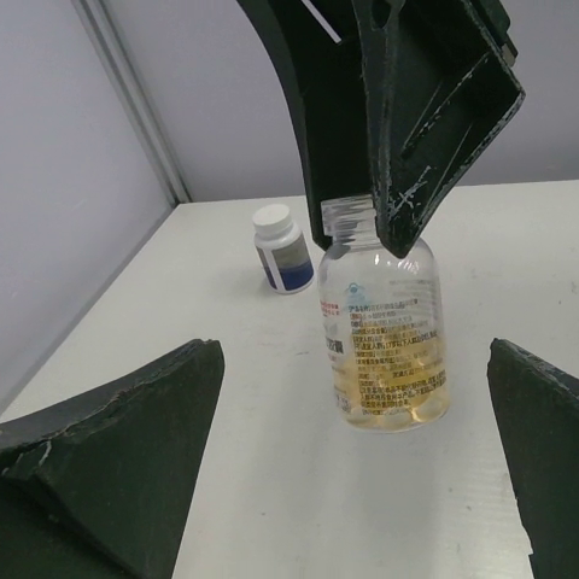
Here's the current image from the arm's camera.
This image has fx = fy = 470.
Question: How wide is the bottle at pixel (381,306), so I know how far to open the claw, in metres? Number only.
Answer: 0.047

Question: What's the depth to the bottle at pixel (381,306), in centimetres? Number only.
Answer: 17.9

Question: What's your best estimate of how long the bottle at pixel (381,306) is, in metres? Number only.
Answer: 0.091

